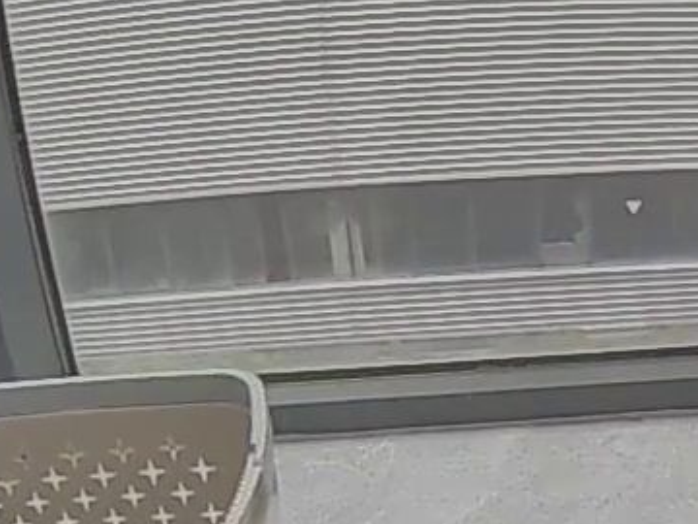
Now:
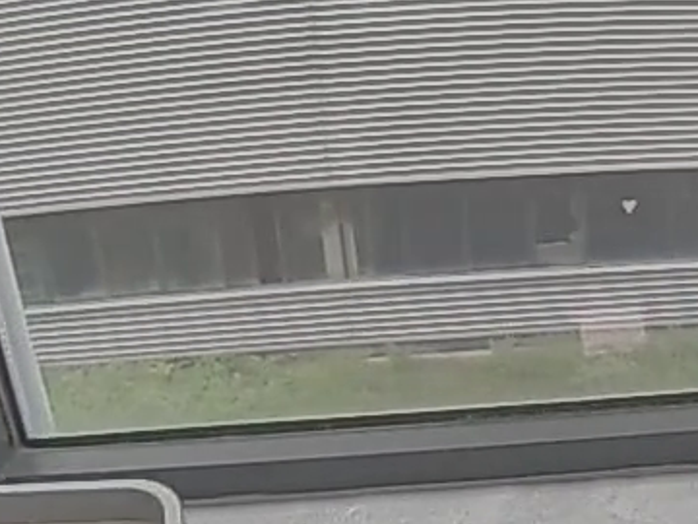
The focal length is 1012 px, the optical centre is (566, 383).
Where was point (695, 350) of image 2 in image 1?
[689, 307]
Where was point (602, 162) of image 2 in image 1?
[605, 135]
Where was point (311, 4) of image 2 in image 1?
out of view
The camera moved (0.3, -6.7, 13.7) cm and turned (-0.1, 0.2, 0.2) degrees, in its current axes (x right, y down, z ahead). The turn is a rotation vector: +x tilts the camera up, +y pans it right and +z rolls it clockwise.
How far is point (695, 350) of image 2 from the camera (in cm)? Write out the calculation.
In image 1: (689, 307)
Lens distortion: small
Corrected for the turn = (689, 307) rotated by (0.1, -0.2, -0.2) degrees = (685, 305)
Shift in y = 305 - 350 = -45 px
Pixels from centre = 305 - 383 = -78 px
Depth = (focal length * move down - pixels from centre * move ahead) / shift = (1012 * (-6.7) - (-78) * 13.7) / (-45) = (-6780.4 - (-1068.6)) / (-45) = -5711.8 / (-45) = 126.9 cm
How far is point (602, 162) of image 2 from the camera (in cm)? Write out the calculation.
In image 1: (605, 135)
Lens distortion: small
Corrected for the turn = (605, 135) rotated by (0.1, -0.2, -0.2) degrees = (601, 133)
Shift in y = 133 - 162 = -29 px
Pixels from centre = 133 - 383 = -250 px
Depth = (focal length * move down - pixels from centre * move ahead) / shift = (1012 * (-6.7) - (-250) * 13.7) / (-29) = (-6780.4 - (-3425)) / (-29) = -3355.4 / (-29) = 115.7 cm
